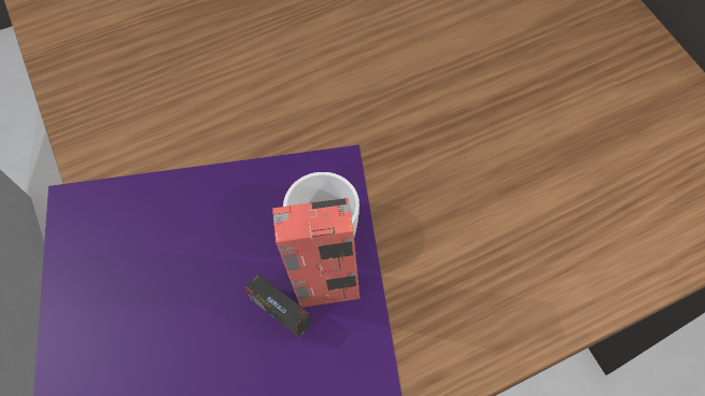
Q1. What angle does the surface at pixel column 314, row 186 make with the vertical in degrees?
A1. 5

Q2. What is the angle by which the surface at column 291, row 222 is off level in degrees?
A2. 0

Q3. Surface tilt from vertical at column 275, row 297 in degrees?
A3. 90

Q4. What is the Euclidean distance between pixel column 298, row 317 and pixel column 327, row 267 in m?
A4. 0.079

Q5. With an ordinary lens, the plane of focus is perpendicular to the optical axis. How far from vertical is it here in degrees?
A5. 62

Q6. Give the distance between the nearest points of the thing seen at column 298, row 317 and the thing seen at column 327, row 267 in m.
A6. 0.006

